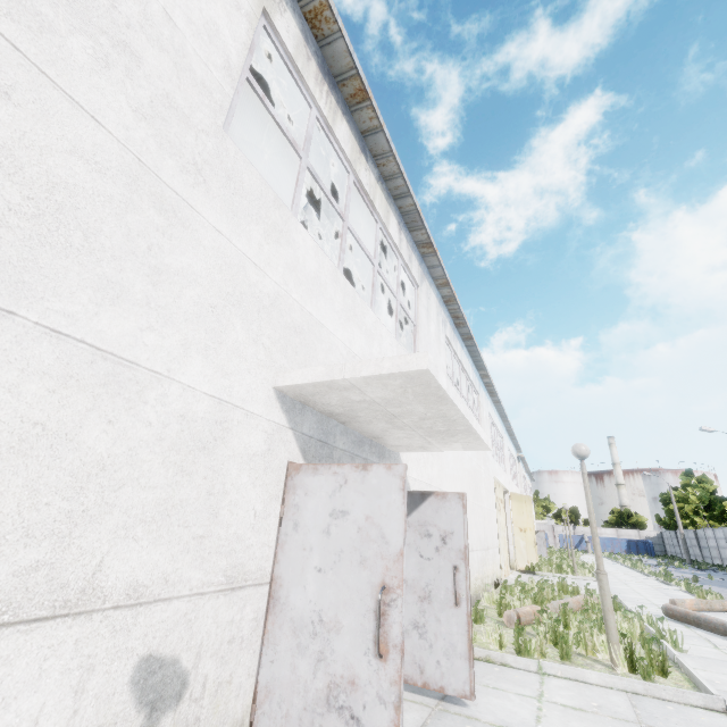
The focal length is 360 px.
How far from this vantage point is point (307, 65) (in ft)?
15.8

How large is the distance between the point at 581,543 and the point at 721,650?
57.8 metres

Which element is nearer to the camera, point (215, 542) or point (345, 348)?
point (215, 542)

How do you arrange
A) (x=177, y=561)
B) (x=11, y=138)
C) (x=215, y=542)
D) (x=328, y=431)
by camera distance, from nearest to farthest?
(x=11, y=138) < (x=177, y=561) < (x=215, y=542) < (x=328, y=431)

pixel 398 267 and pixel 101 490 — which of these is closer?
pixel 101 490

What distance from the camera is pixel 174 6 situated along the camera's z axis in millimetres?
2893

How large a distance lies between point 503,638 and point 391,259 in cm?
823

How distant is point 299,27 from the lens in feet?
15.6

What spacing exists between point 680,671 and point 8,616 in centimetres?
858

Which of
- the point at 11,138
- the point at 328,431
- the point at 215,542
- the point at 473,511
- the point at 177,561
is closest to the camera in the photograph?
the point at 11,138

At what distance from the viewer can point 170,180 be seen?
105 inches

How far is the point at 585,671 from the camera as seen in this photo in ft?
16.5

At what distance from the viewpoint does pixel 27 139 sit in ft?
6.22

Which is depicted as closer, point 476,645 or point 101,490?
point 101,490

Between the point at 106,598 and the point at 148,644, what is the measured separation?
432mm

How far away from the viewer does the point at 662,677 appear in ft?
17.7

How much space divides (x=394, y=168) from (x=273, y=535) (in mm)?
6508

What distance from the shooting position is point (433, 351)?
9023 mm

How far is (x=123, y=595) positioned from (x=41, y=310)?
161 centimetres

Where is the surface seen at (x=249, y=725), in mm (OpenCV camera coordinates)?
(-848, 2689, 2701)

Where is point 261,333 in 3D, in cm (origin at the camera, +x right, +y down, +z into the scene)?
(-94, -28, 336)

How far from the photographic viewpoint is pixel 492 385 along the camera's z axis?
54.6 feet

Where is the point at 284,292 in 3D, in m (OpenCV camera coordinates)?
(-0.81, -0.73, 3.75)
